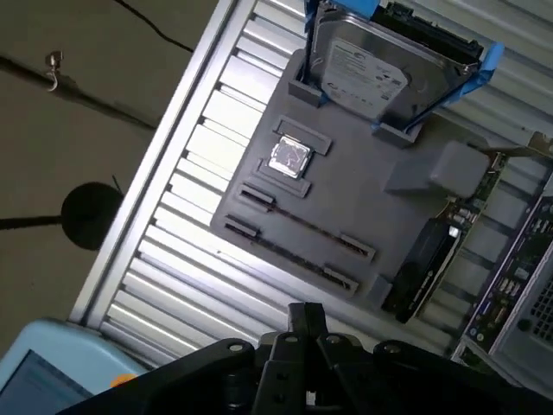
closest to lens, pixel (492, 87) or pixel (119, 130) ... Pixel (492, 87)
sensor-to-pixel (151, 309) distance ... 37 cm
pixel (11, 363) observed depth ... 34 cm
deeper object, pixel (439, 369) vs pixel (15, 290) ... Pixel (15, 290)
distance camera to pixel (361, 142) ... 34 cm
